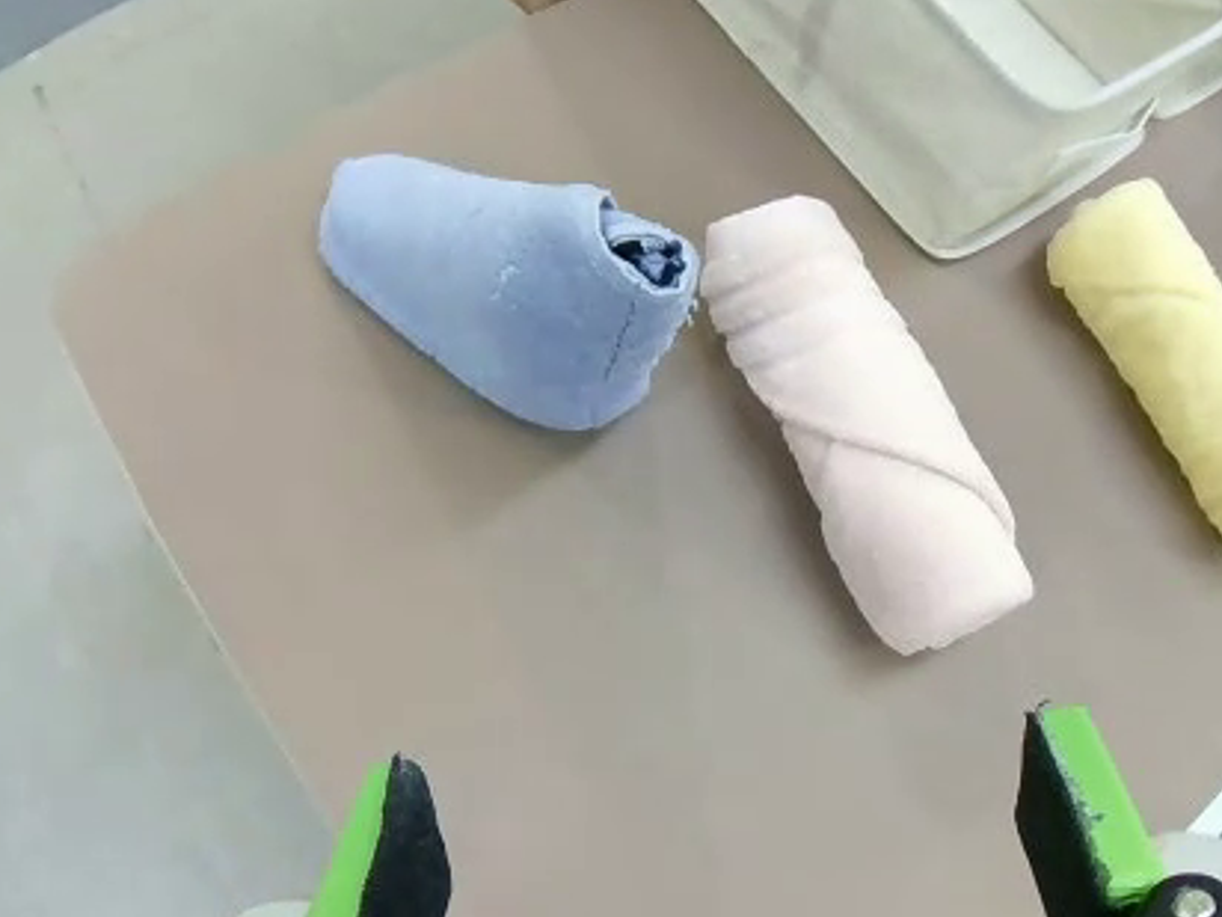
4 in wide hole, the pink towel at pixel x=917, y=517 pass or not
(Y/N)
Y

Depth estimate for the blue towel at pixel x=547, y=295, please. Use inches.
15.3 in

What is the length of the pink towel at pixel x=917, y=517 at its widest or tallest, whichever is longer? Use inches.
8.5 in

